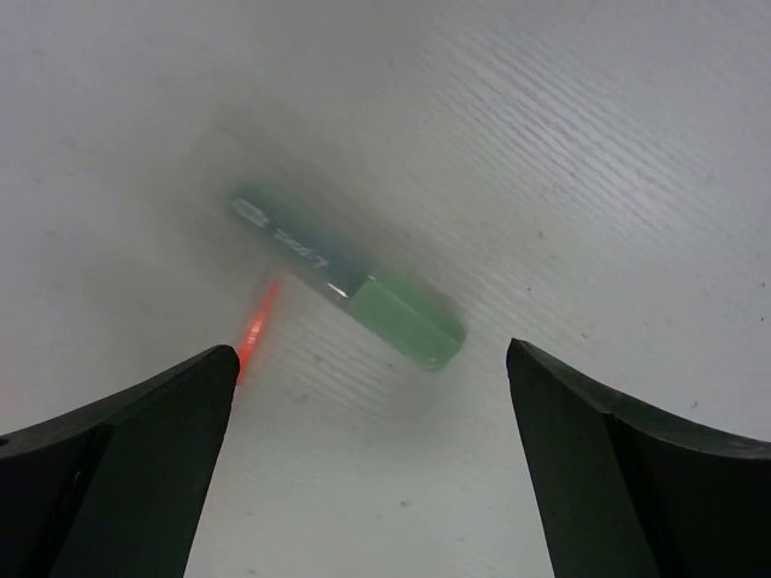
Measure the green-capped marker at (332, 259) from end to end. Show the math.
Actual size ≈ 10.4 cm
Opposite edges: (237, 190), (458, 351)
Size in the image = √((458 - 237)² + (351 - 190)²) = 273 px
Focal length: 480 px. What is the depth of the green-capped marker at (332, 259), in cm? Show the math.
Depth = focal length · actual size / size in the image = 480 · 10.4 / 273 = 18.3 cm
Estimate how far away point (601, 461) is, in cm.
8.4
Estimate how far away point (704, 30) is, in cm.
16.2
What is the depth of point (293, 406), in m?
0.203
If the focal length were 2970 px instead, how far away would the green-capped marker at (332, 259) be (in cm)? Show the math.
Depth = focal length · actual size / size in the image = 2970 · 10.4 / 273 = 113.1 cm
